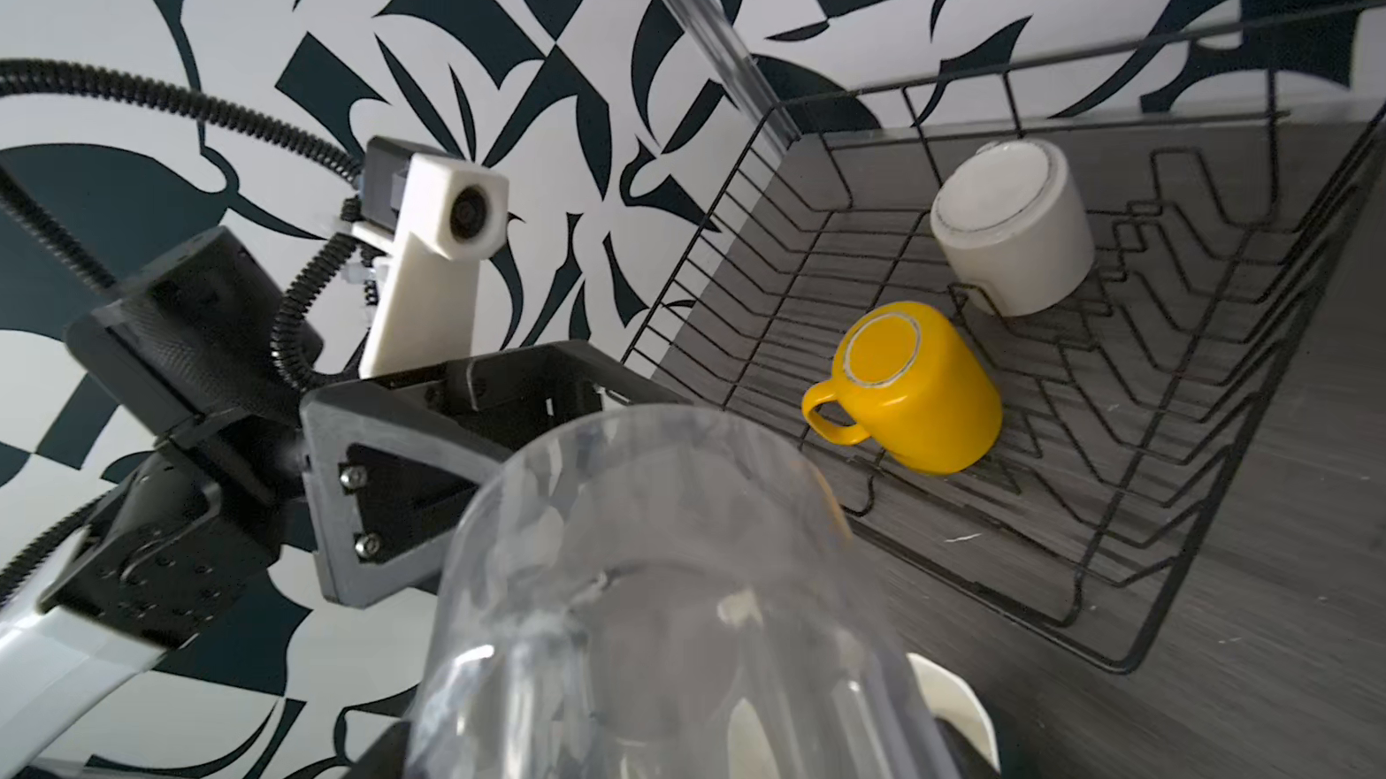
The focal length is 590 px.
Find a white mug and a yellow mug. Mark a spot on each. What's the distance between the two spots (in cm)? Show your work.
White mug: at (1008, 221), depth ≈ 37.0 cm
Yellow mug: at (914, 391), depth ≈ 34.9 cm
Gap across the image ≈ 12.0 cm
Depth gap = 37.0 - 34.9 = 2.1 cm
Distance = sqrt(gap across the image^2 + depth gap^2) = sqrt(12.0^2 + 2.1^2) = 12.2 cm
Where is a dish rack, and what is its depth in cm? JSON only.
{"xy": [1138, 376], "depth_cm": 38.4}
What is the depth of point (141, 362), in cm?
22.3
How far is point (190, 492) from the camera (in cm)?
24.9
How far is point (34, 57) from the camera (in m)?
0.441
